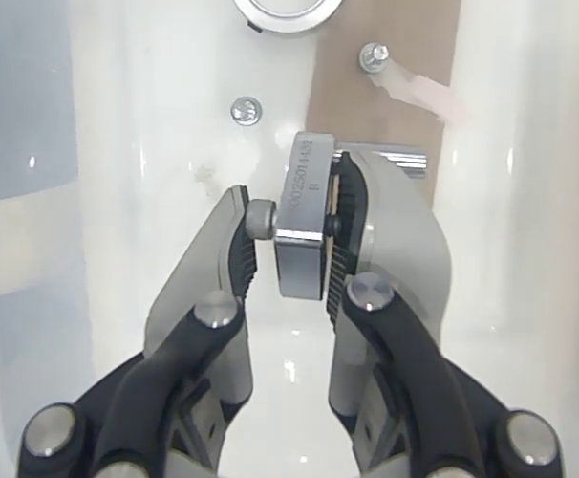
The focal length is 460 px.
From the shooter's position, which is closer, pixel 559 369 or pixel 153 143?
pixel 153 143

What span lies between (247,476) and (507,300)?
15.5 centimetres

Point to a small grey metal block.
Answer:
(306,203)

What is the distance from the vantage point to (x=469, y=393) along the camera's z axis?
82mm

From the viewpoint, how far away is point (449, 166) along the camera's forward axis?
0.204m

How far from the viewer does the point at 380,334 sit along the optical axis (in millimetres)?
85

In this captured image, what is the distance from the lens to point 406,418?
7.4cm

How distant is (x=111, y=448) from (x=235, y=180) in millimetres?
149

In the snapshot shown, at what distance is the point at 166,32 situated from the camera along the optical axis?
0.619ft

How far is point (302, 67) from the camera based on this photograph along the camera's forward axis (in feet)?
0.631

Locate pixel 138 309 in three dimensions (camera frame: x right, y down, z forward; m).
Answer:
(-0.070, 0.033, 0.221)

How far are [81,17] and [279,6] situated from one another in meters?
0.087

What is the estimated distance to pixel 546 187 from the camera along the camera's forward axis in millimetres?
206

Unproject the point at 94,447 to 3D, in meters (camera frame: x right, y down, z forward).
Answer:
(-0.030, 0.033, 0.074)

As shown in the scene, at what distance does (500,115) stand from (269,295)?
131 millimetres

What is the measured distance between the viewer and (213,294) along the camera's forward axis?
92 millimetres

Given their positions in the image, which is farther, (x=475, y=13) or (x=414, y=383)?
(x=475, y=13)

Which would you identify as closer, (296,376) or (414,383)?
(414,383)
